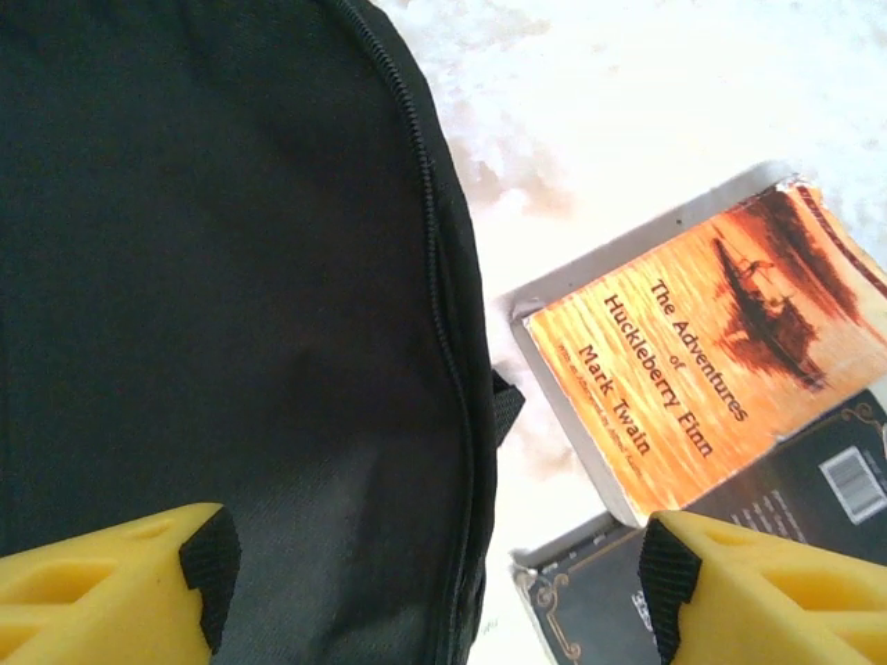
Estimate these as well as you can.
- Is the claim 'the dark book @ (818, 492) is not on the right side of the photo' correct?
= no
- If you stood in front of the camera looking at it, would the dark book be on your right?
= no
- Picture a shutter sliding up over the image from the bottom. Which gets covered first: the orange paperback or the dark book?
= the dark book
